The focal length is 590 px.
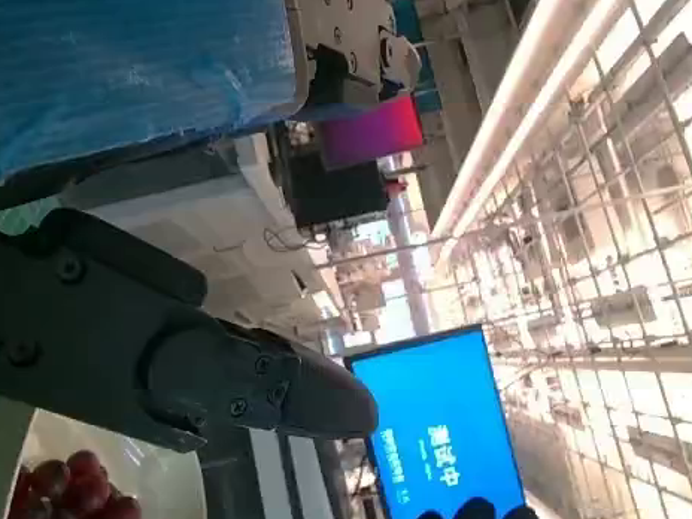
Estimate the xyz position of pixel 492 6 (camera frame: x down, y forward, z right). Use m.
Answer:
(-2.133, 4.952, 1.235)

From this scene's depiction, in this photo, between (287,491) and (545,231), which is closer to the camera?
(287,491)

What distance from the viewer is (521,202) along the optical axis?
5.350 m

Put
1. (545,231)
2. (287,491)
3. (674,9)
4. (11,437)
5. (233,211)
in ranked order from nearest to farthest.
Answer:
(11,437) → (287,491) → (233,211) → (674,9) → (545,231)

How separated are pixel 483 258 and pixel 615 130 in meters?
1.815

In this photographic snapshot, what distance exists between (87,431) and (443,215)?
507.0 cm

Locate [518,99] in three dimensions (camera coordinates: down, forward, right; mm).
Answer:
(-1263, 4656, 1351)

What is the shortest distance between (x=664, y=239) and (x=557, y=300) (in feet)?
4.263

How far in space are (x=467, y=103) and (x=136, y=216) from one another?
394.2 centimetres

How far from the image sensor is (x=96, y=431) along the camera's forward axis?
15.28 inches

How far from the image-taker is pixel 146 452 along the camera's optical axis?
1.385 ft

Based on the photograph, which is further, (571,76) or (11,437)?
(571,76)

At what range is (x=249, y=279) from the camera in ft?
9.758

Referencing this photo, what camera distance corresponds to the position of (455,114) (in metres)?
5.100

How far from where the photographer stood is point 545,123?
185.56 inches

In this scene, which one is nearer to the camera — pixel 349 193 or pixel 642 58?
pixel 349 193

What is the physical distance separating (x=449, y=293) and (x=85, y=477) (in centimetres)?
523.0

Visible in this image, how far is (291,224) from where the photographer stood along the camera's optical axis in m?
2.168

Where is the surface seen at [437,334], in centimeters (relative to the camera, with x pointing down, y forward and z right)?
(18.4, 145.3, 22.3)

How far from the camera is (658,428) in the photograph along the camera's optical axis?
14.235ft

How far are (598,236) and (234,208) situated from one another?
3.437m

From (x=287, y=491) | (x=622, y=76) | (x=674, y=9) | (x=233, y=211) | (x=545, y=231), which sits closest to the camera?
(x=287, y=491)

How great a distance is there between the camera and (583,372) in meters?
4.894
